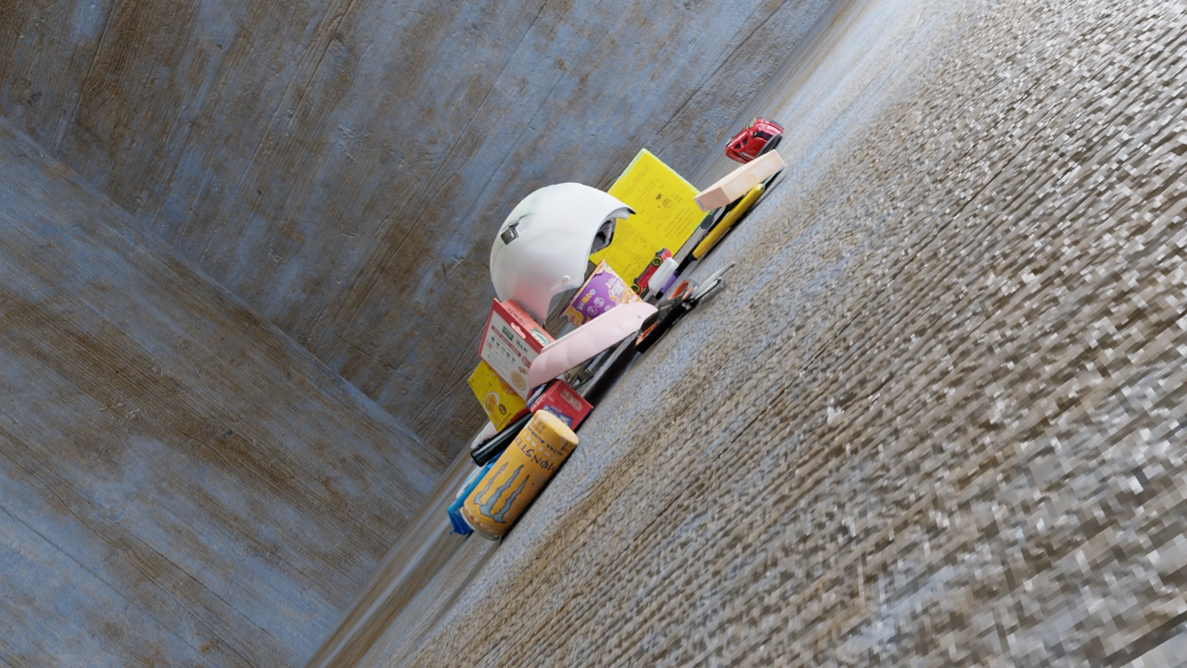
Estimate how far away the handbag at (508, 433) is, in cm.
142.4
